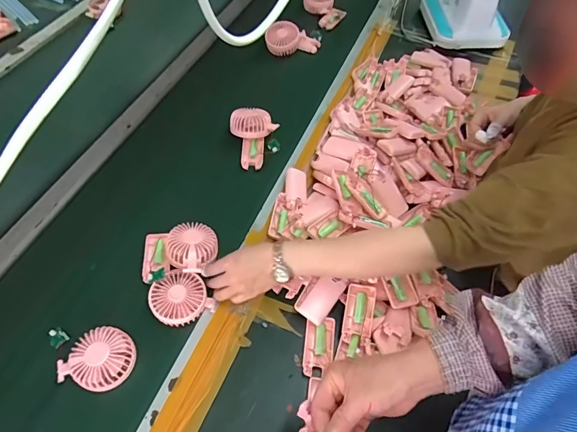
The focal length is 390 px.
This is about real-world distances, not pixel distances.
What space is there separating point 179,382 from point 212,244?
222mm

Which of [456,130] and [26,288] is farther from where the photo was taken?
[456,130]

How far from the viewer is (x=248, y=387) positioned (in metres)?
0.604

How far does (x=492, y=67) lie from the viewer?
107.1cm

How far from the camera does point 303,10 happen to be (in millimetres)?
1212

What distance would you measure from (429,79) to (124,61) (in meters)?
0.953

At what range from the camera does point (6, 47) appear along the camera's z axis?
1093 mm

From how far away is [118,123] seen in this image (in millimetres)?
890

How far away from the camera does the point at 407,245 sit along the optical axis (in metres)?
0.542

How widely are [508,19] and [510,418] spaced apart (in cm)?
121.0

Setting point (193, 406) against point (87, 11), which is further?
point (87, 11)

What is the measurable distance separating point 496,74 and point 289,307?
2.813ft

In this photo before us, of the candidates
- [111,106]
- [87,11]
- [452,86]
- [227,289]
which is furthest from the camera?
[111,106]

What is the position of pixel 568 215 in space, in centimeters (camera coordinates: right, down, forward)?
(35.0, -0.1, 49.1)

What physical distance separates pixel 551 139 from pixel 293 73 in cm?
74.6

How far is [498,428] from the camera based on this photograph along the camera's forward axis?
29.2cm

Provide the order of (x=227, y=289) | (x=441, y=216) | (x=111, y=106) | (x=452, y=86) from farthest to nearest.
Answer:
(x=111, y=106) > (x=452, y=86) > (x=227, y=289) > (x=441, y=216)

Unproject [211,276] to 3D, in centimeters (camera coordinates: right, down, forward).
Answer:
(-12.6, 9.9, 64.7)

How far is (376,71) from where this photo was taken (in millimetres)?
1024

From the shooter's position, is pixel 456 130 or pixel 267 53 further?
pixel 267 53

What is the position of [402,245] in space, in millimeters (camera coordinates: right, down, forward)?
(158, 41, 543)

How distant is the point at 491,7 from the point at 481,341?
109.3 cm

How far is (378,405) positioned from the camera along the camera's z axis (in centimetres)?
36.5
